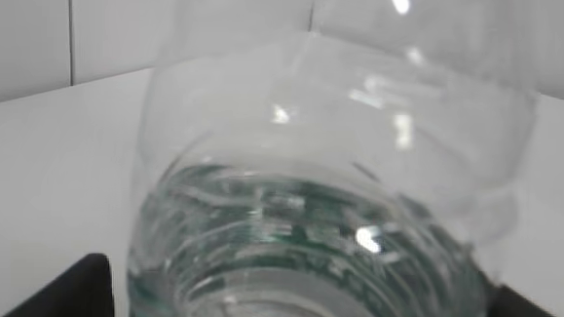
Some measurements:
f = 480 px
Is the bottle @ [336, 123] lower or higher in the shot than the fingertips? higher
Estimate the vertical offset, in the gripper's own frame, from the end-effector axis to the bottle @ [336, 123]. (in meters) down by 0.044 m
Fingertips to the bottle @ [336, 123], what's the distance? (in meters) ~0.274 m
